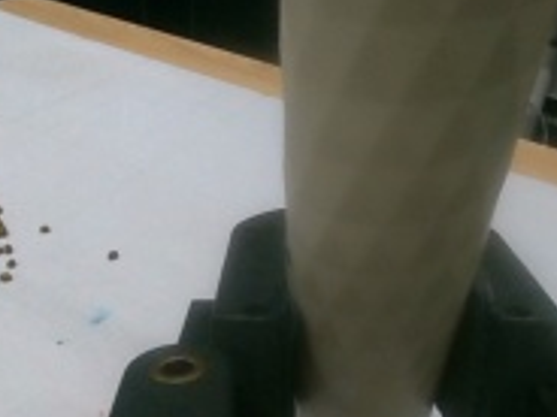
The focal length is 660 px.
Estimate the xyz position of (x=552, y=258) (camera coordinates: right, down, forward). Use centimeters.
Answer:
(16.1, 2.9, 37.9)

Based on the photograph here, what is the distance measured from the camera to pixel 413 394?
88 mm

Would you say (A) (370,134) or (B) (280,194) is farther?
(B) (280,194)

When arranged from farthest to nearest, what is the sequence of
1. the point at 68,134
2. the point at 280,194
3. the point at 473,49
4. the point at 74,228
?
the point at 68,134 → the point at 280,194 → the point at 74,228 → the point at 473,49

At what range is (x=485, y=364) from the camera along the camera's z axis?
0.076 metres

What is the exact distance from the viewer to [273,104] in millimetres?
532

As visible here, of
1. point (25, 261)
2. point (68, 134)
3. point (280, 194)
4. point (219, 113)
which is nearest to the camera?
point (25, 261)

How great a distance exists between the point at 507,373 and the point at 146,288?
0.933ft

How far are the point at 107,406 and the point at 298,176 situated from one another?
236mm

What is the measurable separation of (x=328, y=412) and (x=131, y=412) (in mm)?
35

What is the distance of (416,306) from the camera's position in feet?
0.250

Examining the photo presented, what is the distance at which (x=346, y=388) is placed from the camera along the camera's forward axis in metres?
0.086

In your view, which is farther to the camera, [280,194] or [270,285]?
[280,194]

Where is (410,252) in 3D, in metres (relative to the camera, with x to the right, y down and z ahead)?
(0.014, 0.005, 0.071)

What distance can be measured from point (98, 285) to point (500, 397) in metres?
0.292

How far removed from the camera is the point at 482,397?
0.077 meters

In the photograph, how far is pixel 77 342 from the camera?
0.308 m

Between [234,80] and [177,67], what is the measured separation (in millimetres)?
55

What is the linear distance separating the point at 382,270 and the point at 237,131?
425mm

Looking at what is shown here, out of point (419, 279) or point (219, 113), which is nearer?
point (419, 279)

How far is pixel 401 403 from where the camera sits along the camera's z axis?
0.290 feet

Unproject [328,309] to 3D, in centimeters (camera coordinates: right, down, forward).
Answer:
(0.6, 1.2, 7.9)

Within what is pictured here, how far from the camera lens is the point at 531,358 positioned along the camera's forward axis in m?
0.074
